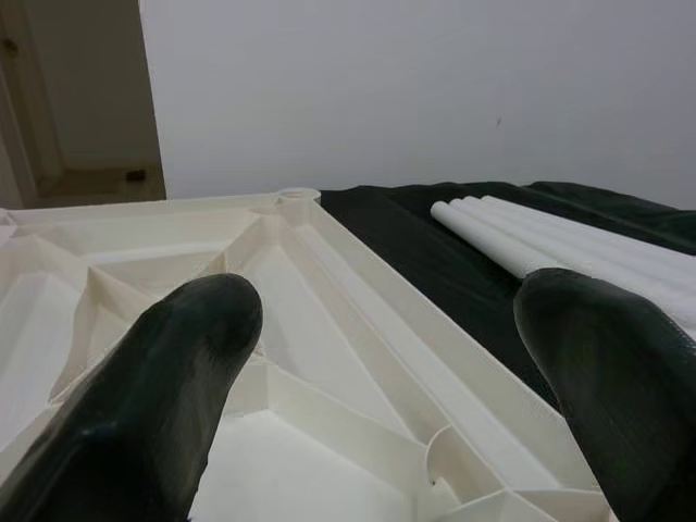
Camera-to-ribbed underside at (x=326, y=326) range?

309 millimetres.

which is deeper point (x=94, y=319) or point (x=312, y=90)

Point (x=312, y=90).

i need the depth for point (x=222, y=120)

573 millimetres.

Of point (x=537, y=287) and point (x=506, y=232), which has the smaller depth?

Point (x=537, y=287).

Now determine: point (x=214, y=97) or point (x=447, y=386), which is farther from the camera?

Point (x=214, y=97).

